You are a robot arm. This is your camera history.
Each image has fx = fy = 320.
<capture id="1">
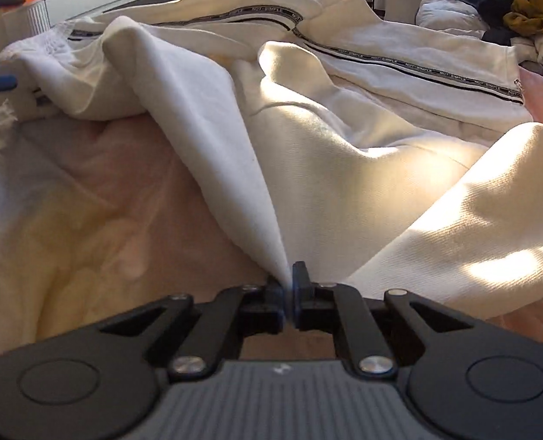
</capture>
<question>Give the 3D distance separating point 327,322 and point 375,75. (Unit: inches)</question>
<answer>Best guess: 15.6 inches.</answer>
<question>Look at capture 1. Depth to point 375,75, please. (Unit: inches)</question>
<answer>Estimated at 15.5 inches.</answer>
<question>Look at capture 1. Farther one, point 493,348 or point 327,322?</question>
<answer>My answer is point 327,322.</answer>
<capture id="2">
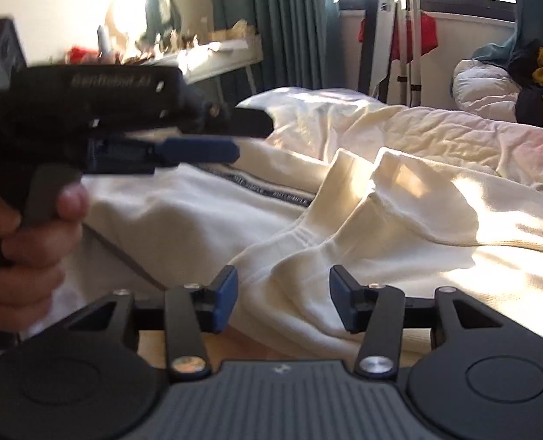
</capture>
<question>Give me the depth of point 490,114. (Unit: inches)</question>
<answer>Approximately 32.3 inches.</answer>
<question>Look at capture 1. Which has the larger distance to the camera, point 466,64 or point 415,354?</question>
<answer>Point 466,64 is the farther one.</answer>
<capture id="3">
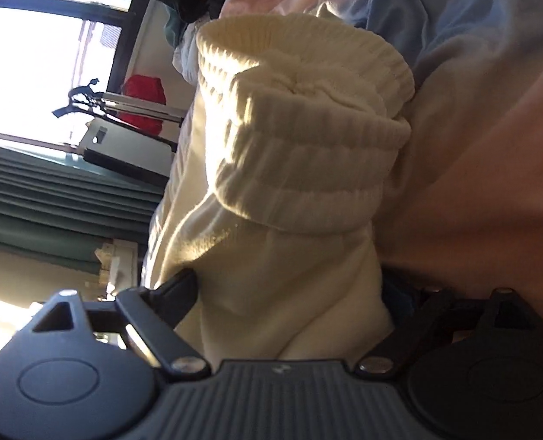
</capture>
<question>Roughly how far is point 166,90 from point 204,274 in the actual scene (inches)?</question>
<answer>Estimated: 62.6 inches.</answer>
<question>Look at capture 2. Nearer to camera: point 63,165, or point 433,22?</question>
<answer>Point 63,165, by the look of it.</answer>
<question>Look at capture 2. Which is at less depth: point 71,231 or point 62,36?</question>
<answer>Should be point 71,231.</answer>
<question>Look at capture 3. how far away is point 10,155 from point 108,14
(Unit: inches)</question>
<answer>I get 38.0 inches.</answer>
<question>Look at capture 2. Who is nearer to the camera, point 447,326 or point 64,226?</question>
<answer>Point 447,326 is closer to the camera.</answer>
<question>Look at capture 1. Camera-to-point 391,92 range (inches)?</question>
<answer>I'd say 14.2 inches.</answer>
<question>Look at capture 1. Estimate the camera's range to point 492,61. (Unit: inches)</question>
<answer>That's 15.3 inches.</answer>
